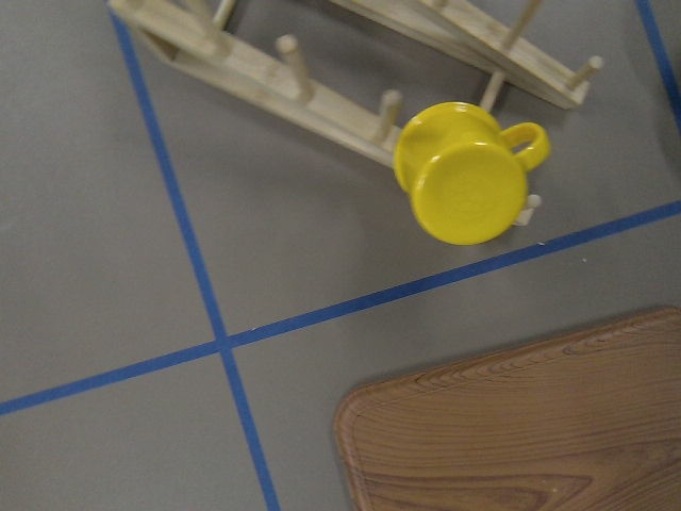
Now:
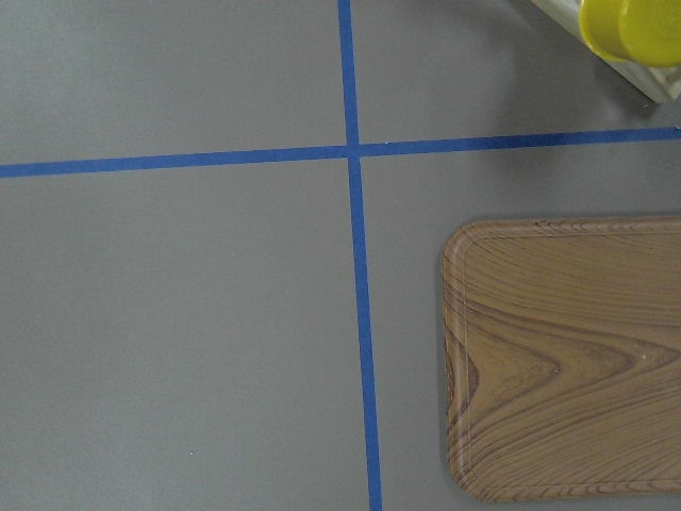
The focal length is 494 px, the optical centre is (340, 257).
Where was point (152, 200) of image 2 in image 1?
[44, 437]
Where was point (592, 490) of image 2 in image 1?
out of view
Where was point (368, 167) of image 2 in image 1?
[242, 357]
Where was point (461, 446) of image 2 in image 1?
out of view
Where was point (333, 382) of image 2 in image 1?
out of view
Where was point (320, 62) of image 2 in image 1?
[171, 265]
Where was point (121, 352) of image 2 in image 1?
out of view
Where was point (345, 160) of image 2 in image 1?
[217, 355]
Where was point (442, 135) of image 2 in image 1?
[306, 309]
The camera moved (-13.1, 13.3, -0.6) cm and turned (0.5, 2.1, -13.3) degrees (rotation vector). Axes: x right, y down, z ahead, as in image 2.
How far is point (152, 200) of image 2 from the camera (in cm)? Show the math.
Match in image 1: (44, 437)
Lens distortion: small
Without the rotation = (44, 437) rotated by (-0.5, -2.1, 13.3) degrees = (-17, 369)
Disparity in x = -17 − 152 = -169 px
Pixels from centre = -17 − 340 = -357 px
Depth = (focal length × move right − pixels from centre × move ahead) ÷ disparity = (494 × (-13.1) − (-357) × (-0.6)) ÷ (-169) = (-6471.4 − 214.2) ÷ (-169) = -6685.6 ÷ (-169) = 39.6 cm
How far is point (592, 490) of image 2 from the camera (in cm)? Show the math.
Match in image 1: out of view, so can't triangulate
Depth by eye ≈ 37.9 cm
